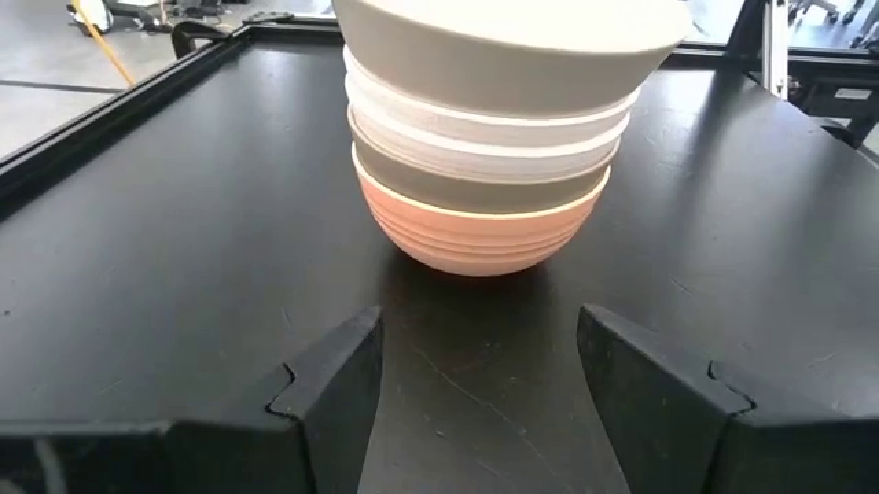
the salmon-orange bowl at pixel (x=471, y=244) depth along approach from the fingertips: 11.3 cm.
